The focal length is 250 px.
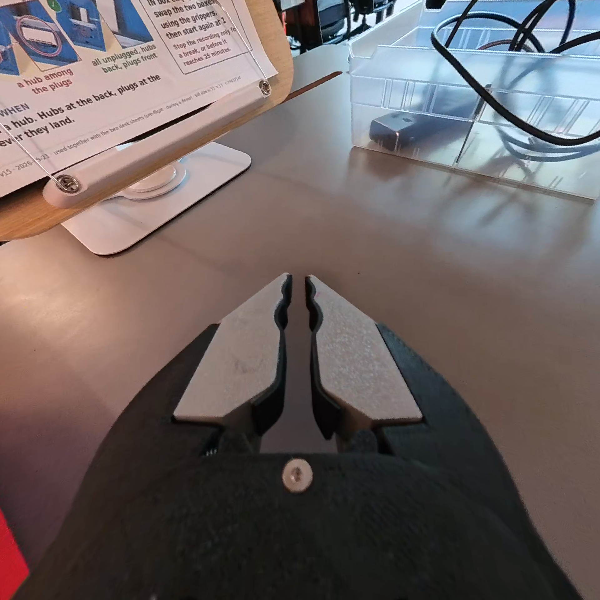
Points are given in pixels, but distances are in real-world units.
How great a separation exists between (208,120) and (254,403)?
239 millimetres

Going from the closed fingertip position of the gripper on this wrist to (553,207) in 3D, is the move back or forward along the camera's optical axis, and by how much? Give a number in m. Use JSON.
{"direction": "forward", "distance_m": 0.093}

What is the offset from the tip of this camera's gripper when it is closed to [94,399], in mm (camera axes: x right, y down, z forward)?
(-145, 85, 27)

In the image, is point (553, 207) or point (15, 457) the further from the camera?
point (553, 207)

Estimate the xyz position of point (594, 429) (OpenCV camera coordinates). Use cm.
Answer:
(16.7, 7.4, 14.3)

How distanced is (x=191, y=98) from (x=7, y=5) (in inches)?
4.13

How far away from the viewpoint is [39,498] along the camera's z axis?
0.148 metres

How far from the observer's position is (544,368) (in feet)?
0.538

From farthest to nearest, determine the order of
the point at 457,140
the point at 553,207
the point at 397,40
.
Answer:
the point at 397,40, the point at 457,140, the point at 553,207

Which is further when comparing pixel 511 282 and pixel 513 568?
pixel 511 282

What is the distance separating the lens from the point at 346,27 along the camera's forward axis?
221.5 centimetres

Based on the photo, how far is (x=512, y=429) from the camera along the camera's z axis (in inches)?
5.78

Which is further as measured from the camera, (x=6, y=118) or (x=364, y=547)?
(x=6, y=118)

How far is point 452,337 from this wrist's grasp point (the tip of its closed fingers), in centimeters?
12.1

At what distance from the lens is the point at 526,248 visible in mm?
220

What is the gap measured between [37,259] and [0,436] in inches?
7.28

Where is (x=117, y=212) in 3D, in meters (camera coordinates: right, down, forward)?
(-0.217, -0.105, 0.300)

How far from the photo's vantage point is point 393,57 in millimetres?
246

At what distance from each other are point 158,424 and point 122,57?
0.264m

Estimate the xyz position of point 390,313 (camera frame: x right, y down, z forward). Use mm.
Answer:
(71, 10, 197)

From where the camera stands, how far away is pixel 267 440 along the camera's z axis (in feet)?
0.509

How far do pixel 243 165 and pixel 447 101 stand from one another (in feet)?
0.779

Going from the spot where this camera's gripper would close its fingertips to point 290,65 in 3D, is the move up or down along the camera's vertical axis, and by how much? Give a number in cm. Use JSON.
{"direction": "up", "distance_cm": 24.3}

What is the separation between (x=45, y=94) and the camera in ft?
0.542

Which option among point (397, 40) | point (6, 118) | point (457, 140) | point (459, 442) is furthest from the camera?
point (397, 40)

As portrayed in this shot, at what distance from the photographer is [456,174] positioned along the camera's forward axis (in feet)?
0.949

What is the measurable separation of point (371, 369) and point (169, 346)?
17.3 centimetres
